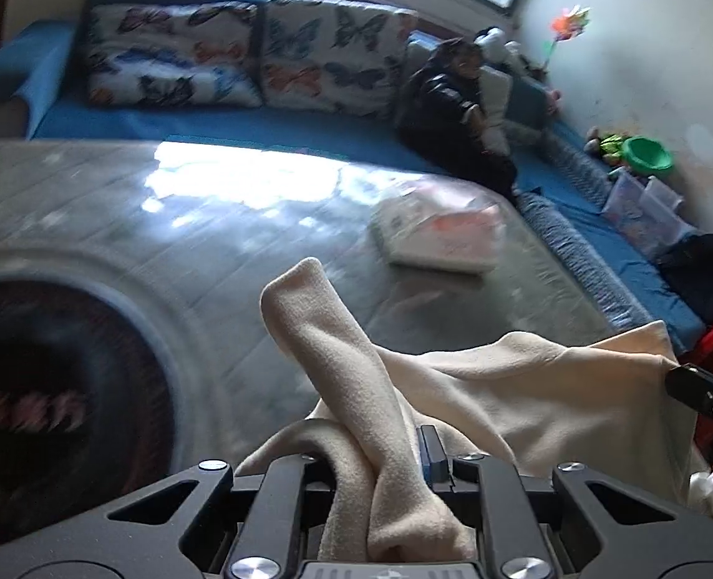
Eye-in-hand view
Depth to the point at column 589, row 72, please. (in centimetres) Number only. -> 218.2
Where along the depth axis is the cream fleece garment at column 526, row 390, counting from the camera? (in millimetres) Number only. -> 207
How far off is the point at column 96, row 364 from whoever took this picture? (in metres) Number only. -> 0.255
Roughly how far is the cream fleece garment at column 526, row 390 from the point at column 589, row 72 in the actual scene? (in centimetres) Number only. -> 265.8
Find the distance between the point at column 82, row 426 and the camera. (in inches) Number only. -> 8.8
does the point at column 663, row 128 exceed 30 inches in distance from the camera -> Yes.
